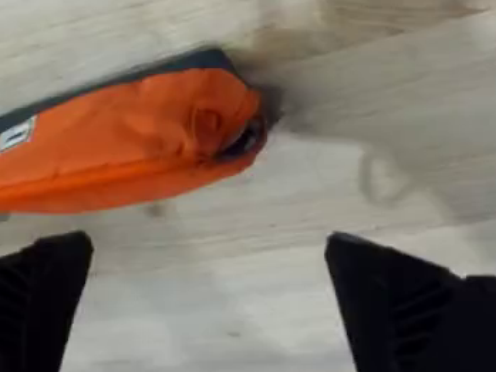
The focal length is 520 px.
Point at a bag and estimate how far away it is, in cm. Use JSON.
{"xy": [112, 139], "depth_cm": 30.5}
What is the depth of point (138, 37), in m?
0.361
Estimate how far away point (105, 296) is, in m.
0.468
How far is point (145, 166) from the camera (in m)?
0.297
